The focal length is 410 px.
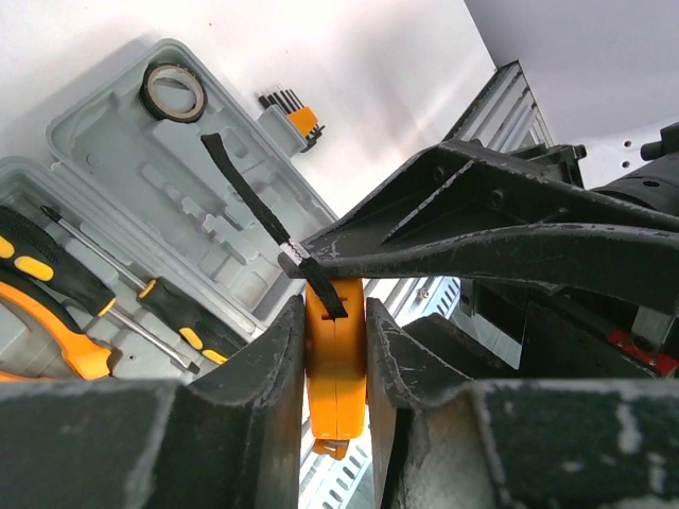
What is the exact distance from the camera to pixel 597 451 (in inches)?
1.20

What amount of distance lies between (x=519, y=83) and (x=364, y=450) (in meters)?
0.586

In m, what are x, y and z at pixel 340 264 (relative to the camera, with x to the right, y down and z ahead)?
(-0.001, 0.003, 0.138)

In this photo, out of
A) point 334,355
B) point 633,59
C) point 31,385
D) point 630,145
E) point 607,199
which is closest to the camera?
point 31,385

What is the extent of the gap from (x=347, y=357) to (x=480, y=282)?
3.33 inches

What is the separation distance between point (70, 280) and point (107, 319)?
0.112ft

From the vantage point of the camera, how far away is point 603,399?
0.108ft

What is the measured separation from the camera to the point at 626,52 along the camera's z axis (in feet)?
1.861

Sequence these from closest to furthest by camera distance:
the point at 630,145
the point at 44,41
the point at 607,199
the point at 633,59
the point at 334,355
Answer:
1. the point at 607,199
2. the point at 334,355
3. the point at 44,41
4. the point at 630,145
5. the point at 633,59

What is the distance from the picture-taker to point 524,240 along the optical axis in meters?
0.116

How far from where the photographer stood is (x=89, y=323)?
0.246 m

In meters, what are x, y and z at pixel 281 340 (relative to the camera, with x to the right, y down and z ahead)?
(-0.015, 0.021, 0.101)

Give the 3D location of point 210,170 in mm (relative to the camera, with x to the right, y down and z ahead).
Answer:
(-97, -62, 301)

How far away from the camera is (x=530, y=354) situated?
171 mm

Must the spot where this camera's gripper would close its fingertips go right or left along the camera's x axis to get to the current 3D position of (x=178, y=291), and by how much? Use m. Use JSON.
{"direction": "left", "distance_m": 0.106}

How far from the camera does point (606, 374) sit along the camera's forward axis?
0.143 metres

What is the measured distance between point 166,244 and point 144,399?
258 mm

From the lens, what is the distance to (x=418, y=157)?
165 millimetres

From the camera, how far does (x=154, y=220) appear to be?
0.281 meters

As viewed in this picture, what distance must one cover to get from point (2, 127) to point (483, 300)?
287 mm

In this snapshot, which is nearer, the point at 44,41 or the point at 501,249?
the point at 501,249

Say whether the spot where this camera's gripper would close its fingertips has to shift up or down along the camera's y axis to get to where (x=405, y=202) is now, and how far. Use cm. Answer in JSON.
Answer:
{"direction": "up", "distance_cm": 4.0}

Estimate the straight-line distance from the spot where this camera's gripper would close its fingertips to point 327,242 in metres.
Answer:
0.024

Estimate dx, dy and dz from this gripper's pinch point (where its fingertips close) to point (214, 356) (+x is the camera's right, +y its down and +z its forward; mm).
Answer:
(-86, 51, 134)

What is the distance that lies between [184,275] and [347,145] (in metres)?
0.214

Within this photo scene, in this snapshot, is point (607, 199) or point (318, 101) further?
point (318, 101)
